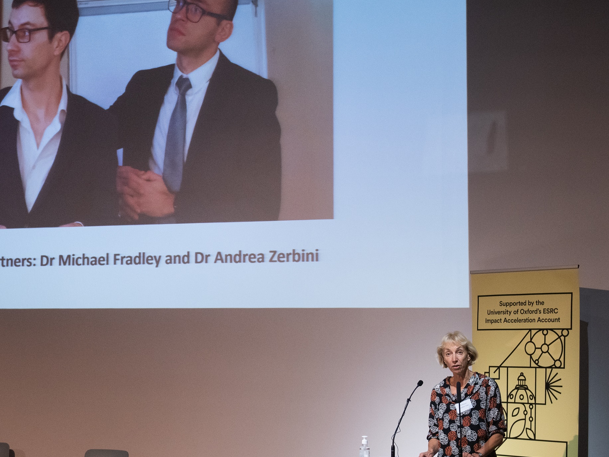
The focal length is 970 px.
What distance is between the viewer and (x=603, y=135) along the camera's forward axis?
232 inches

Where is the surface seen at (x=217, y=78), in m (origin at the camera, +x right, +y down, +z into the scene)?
(-0.58, -0.99, 6.47)

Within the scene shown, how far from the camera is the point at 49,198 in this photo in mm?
6655

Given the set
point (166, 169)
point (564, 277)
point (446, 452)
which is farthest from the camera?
point (166, 169)

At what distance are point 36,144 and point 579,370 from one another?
3.89m

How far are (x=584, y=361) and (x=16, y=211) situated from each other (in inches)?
153

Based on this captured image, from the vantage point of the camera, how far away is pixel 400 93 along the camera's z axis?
611cm

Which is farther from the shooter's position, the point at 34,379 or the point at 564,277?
the point at 34,379

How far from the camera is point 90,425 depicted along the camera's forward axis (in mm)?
6627

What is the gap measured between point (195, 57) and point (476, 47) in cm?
182

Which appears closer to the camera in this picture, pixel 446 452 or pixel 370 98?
pixel 446 452

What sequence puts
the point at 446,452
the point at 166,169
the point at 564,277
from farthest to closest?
the point at 166,169 > the point at 564,277 > the point at 446,452

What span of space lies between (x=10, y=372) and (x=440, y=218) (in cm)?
324

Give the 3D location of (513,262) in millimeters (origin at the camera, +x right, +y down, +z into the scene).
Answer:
(1277, 214, 5982)

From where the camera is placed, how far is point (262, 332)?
6359 mm

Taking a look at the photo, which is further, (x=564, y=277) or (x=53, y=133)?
(x=53, y=133)

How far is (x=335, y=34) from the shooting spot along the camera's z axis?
6.24 meters

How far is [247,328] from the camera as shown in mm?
6385

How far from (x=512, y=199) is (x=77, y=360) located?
314 cm

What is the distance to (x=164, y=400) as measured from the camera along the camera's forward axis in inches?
257

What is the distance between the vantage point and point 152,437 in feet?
21.4

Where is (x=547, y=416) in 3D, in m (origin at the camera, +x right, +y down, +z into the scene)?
(1.35, 1.05, 5.41)

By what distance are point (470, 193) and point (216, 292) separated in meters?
1.74
